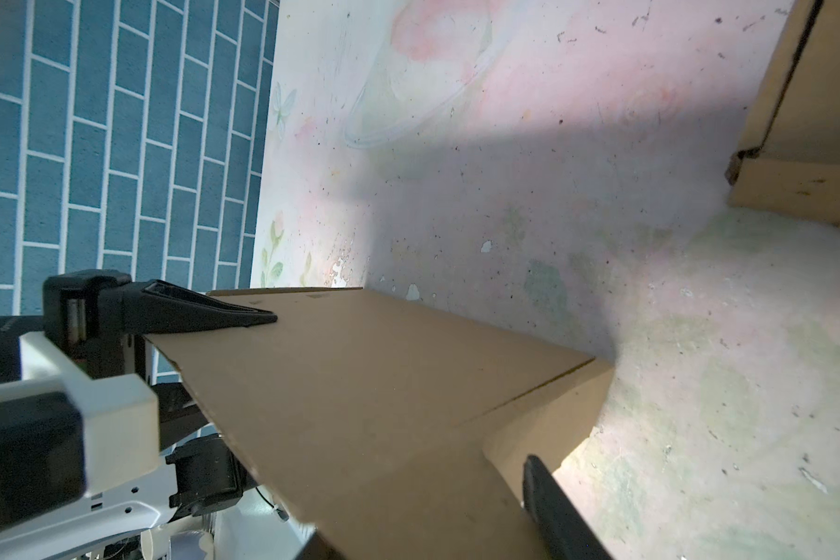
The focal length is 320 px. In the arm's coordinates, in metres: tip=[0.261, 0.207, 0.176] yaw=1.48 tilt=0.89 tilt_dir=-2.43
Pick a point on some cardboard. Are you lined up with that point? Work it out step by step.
Cardboard: pixel (806, 168)
Where the gripper would land if lowered vertically: (498, 444)
Error right in the image ≈ 0.096 m
Error up in the image ≈ 0.101 m
Image right, in the arm's axes = (cos(yaw), sin(yaw)) = (cos(1.48), sin(1.48)) = (0.091, 0.996)
Image up, in the arm's axes = (-sin(yaw), cos(yaw)) = (-0.996, 0.091)
Move = error right × image right + error up × image up = 0.096 × (0.091, 0.996) + 0.101 × (-0.996, 0.091) = (-0.092, 0.105) m
New position = tip + move = (0.261, 0.207) + (-0.092, 0.105) = (0.169, 0.312) m
Length of the move = √((-0.092)² + 0.105²) = 0.140 m
Lined up (within 0.02 m)? 0.140 ≥ 0.02, so no
